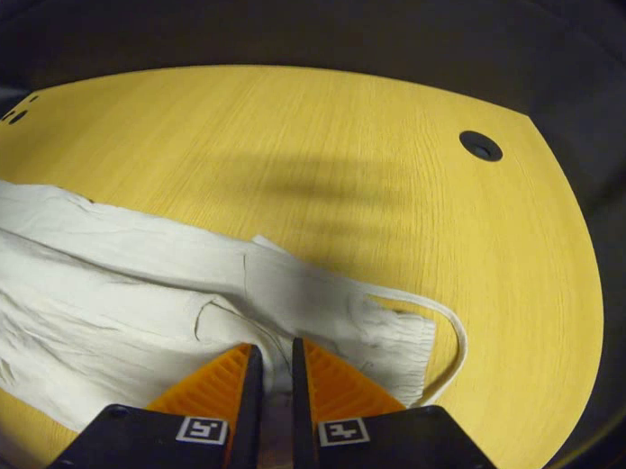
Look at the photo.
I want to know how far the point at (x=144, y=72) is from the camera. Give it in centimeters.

33.7

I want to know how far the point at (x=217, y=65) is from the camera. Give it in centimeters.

33.4

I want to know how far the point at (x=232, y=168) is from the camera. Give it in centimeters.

22.3

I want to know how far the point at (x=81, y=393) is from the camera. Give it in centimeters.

10.3

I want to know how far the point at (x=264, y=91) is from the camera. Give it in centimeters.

29.7

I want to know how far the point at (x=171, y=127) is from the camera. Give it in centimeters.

25.4

